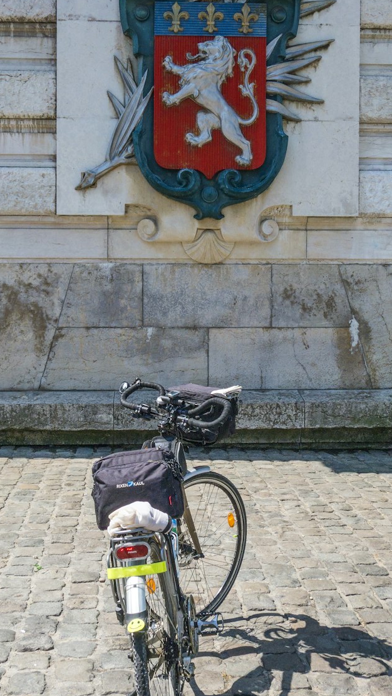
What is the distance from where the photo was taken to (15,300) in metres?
7.06

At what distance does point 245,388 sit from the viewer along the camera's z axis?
23.6ft

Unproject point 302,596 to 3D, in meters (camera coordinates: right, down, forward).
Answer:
(0.49, 1.14, 4.05)

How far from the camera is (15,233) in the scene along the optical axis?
7.08 meters

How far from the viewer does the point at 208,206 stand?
694 centimetres

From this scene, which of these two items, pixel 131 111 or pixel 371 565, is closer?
pixel 371 565

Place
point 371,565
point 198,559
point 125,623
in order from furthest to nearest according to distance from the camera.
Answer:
point 371,565 → point 198,559 → point 125,623

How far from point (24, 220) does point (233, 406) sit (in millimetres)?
4247

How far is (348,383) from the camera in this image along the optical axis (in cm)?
721

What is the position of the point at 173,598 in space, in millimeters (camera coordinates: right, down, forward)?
(-73, 819, 2876)

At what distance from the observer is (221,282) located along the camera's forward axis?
718cm

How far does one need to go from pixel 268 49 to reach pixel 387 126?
1224 mm

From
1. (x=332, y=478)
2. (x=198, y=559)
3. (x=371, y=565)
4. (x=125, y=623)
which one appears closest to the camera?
(x=125, y=623)

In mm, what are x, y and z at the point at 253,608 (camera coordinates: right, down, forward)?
(257, 1155, 3907)

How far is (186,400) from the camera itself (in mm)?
3324

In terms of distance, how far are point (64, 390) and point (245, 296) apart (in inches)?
66.6

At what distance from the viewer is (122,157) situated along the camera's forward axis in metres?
6.90

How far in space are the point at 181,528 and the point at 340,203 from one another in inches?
170

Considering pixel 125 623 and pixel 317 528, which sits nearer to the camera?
pixel 125 623

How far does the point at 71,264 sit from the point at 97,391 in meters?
1.08

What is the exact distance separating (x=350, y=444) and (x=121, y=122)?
322 cm

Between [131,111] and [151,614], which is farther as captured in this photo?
[131,111]

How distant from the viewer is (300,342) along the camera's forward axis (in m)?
7.19
